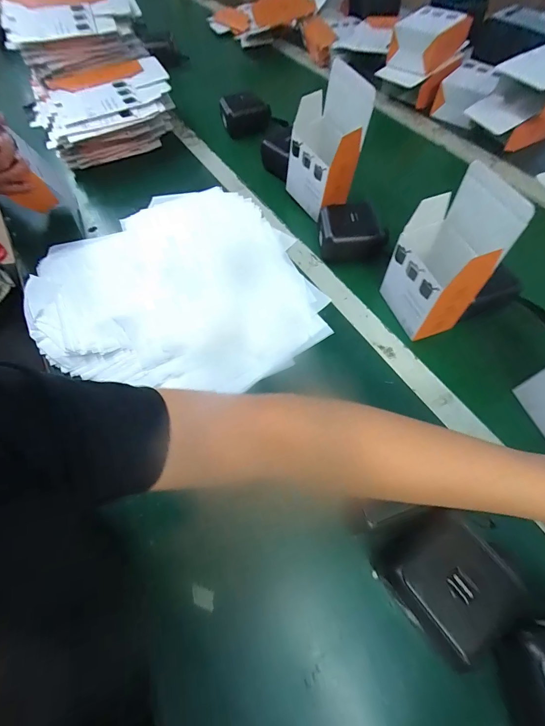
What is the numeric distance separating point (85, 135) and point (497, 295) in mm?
766

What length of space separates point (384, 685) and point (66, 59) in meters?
1.114

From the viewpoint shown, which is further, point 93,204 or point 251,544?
point 93,204

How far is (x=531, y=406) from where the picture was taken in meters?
0.386

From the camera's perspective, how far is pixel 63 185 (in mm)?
667

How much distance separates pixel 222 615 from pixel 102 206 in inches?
31.14

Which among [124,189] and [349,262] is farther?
[124,189]

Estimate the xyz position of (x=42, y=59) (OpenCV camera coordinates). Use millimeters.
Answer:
(-459, -606, 635)

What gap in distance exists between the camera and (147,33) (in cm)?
92.3

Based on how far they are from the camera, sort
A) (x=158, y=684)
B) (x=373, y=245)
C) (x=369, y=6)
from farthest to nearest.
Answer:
(x=369, y=6)
(x=373, y=245)
(x=158, y=684)

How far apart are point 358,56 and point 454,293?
2.681ft

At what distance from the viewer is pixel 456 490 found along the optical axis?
0.234m

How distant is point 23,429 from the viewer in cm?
21.9

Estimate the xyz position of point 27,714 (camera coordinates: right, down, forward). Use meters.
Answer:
(-0.185, 0.267, 0.240)

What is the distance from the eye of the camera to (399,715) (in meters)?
0.267

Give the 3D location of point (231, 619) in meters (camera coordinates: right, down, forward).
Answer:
(-0.039, 0.248, 0.305)

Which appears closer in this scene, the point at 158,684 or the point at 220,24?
the point at 158,684

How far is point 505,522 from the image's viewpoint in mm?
317

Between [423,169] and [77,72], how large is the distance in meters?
0.777

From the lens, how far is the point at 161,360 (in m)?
0.432

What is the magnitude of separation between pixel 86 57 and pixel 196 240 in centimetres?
49.7

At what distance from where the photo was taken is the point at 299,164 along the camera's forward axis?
0.526 metres

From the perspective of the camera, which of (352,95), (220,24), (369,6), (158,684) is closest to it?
(158,684)
